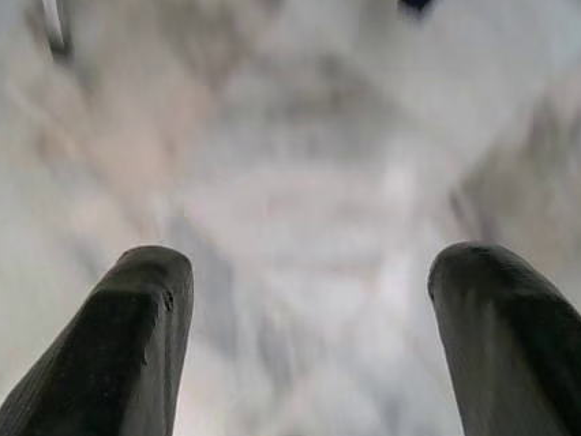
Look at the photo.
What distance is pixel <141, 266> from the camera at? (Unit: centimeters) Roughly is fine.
8
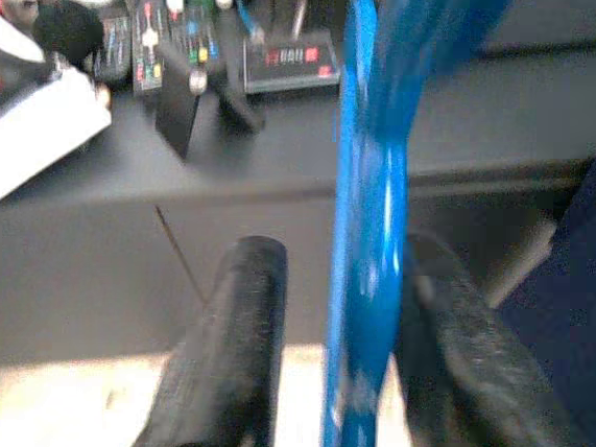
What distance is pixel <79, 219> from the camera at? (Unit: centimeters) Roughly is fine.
37
